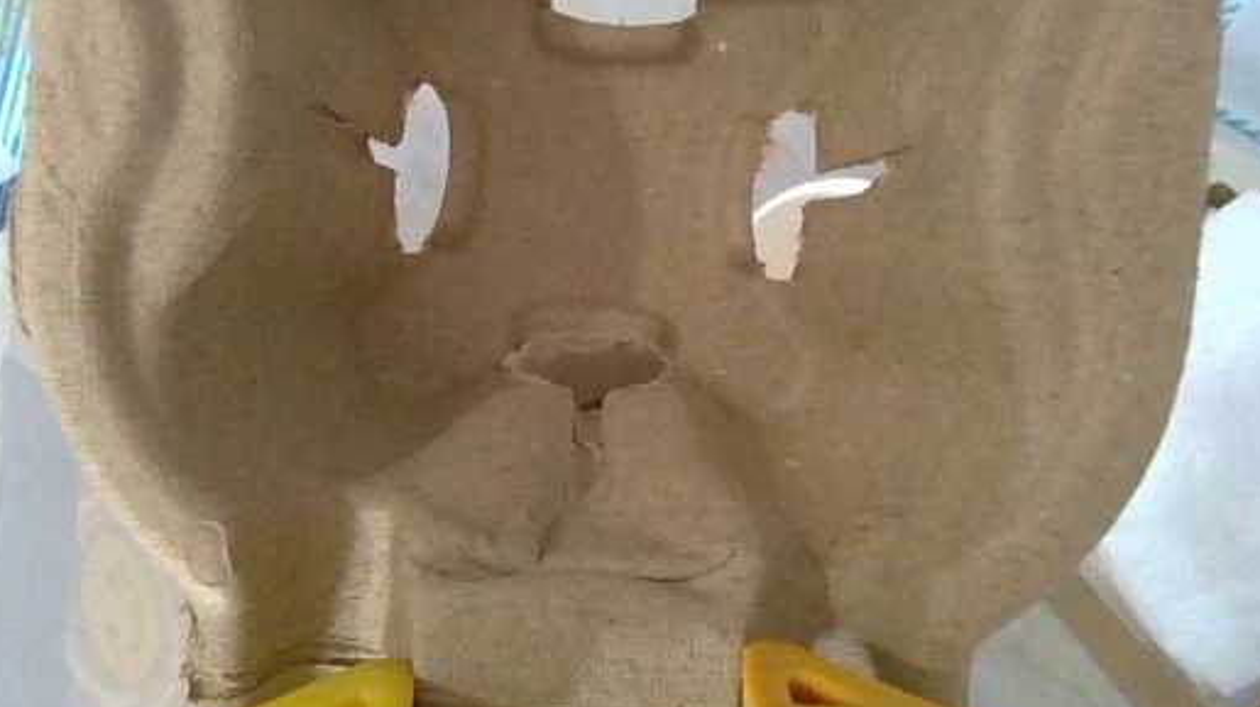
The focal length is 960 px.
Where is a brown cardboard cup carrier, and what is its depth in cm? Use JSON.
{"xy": [620, 199], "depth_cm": 13.0}
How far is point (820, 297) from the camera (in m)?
0.118
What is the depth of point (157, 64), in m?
0.085
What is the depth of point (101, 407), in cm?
8.6
